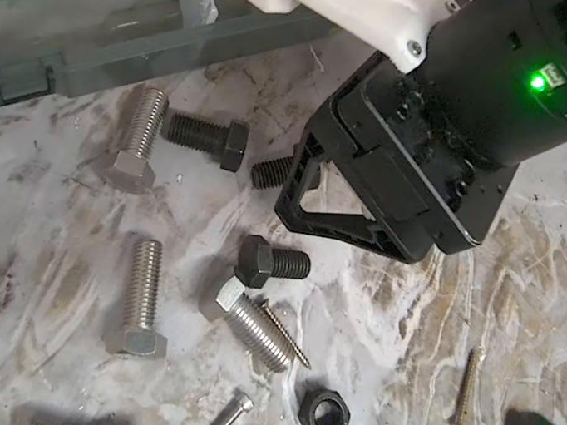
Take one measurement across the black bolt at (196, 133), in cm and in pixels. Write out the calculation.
Physical size ~ 4.2 cm
Opposite edges: (167, 124), (245, 150)
Apparent size = sqrt((245 - 167)**2 + (150 - 124)**2) = 82 px
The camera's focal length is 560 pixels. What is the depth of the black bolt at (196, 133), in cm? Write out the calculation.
Distance from the camera = focal length * physical size / apparent size = 560 * 4.2 / 82 = 28.7 cm
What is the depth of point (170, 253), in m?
0.282
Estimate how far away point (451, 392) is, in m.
0.297
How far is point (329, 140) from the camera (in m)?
0.213
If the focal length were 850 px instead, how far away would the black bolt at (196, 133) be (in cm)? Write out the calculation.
Distance from the camera = focal length * physical size / apparent size = 850 * 4.2 / 82 = 43.5 cm
